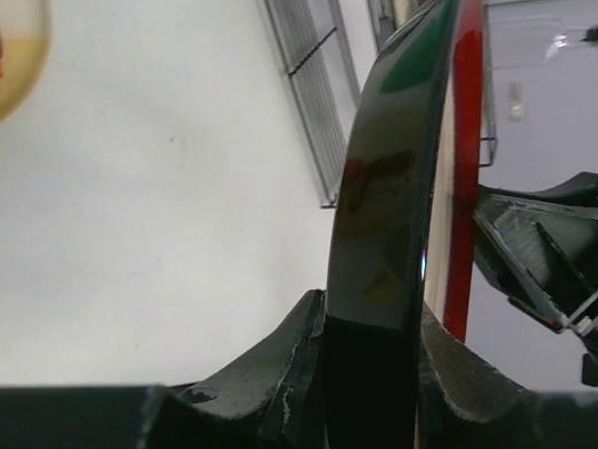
the spot at (x=29, y=243) depth (from camera) (inches):
15
camera range to the spot at (x=423, y=115) (inches):
4
the spot at (x=234, y=268) ↔ the spot at (x=584, y=184) distance (inches):
15
dist the spot at (x=215, y=114) to the spot at (x=500, y=205) (inches):
15
